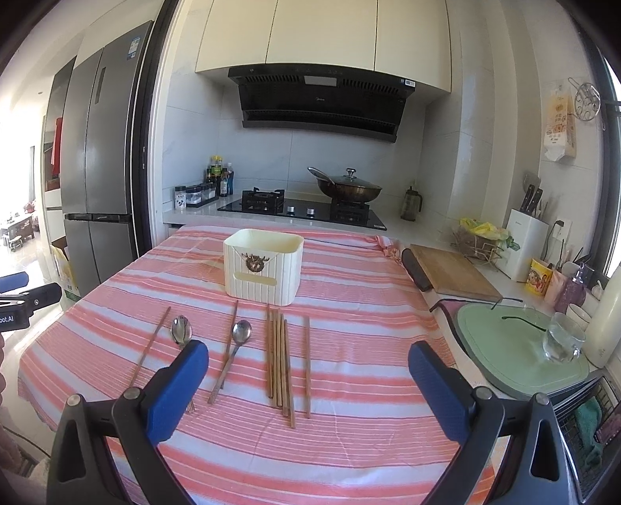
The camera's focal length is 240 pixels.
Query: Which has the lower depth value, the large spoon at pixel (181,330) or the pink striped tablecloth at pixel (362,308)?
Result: The large spoon sits closer.
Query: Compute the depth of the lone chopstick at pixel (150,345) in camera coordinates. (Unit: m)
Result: The camera is 0.337 m from the lone chopstick at pixel (150,345).
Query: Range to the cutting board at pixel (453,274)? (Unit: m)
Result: 0.583 m from the camera.
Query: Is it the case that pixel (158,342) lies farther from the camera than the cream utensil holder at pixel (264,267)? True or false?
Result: false
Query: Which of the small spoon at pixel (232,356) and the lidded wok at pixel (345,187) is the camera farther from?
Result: The lidded wok lies farther out.
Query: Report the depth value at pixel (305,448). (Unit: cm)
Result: Close to 22.3 cm.
